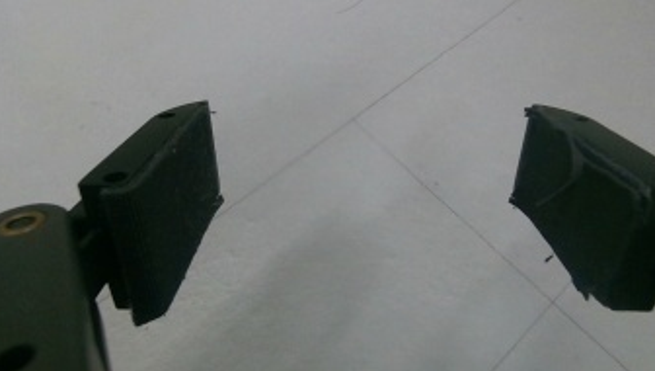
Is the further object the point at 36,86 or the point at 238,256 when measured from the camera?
the point at 36,86

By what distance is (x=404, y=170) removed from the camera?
6.00 inches

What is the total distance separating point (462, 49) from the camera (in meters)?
0.18

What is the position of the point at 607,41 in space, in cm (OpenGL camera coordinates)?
(12.2, 6.2, -17.7)

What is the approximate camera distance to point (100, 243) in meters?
0.07

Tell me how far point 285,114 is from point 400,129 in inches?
1.78

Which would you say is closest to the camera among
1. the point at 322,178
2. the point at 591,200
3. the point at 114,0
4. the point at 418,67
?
the point at 591,200

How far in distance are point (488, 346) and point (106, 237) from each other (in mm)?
106

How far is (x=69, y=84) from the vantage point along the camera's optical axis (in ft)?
0.58

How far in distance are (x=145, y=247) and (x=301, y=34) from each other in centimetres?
13.7

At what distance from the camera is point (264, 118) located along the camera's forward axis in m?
0.17

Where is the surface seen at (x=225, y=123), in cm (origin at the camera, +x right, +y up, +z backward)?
(-4.0, 2.4, -16.5)

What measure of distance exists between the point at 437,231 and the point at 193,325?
0.270 ft

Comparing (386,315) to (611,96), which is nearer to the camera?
(386,315)

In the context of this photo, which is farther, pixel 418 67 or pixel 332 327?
pixel 418 67

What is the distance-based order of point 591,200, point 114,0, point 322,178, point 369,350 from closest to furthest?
point 591,200 < point 369,350 < point 322,178 < point 114,0

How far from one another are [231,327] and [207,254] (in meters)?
0.03

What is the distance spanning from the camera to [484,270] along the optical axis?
134mm

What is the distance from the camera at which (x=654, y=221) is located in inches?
2.72

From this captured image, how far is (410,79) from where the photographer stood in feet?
0.56

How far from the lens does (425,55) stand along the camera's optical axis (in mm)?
178

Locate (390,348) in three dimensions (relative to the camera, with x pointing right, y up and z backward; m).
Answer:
(0.019, -0.048, -0.125)

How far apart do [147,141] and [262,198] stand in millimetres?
66
